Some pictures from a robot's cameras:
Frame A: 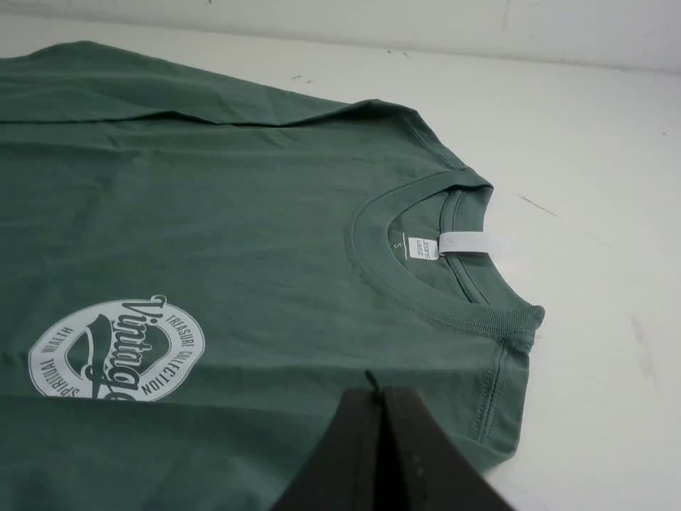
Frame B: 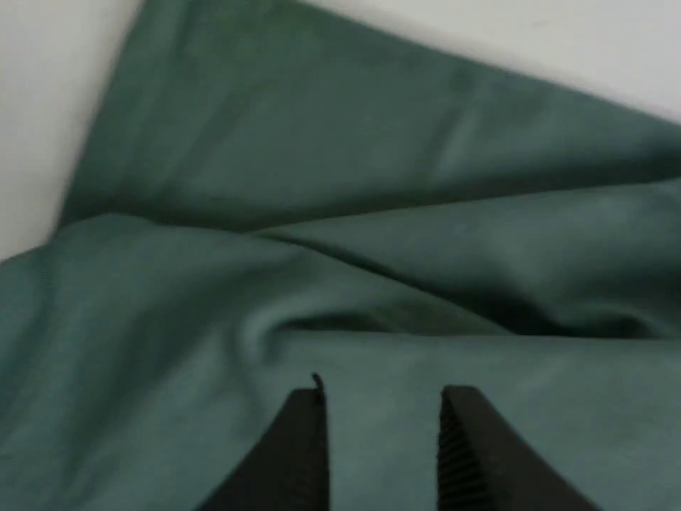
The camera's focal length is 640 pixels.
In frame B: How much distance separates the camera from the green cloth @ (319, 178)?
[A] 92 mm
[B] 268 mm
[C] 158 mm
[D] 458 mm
[B] 268 mm
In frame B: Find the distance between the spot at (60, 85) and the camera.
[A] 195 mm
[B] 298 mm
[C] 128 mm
[B] 298 mm
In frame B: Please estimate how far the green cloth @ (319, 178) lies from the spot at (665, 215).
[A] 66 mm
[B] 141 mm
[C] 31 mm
[B] 141 mm
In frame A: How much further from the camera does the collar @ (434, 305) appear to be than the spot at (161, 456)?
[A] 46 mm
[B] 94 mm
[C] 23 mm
[B] 94 mm
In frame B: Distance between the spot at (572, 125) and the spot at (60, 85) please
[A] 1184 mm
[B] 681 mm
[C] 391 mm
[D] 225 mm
[D] 225 mm
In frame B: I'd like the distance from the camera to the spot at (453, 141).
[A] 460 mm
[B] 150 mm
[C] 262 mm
[C] 262 mm
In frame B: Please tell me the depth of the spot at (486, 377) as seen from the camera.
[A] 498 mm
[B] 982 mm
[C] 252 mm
[C] 252 mm
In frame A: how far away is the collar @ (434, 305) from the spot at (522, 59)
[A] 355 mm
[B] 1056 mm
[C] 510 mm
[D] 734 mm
[C] 510 mm
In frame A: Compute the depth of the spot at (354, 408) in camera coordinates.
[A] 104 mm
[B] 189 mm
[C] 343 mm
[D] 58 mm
[A] 104 mm
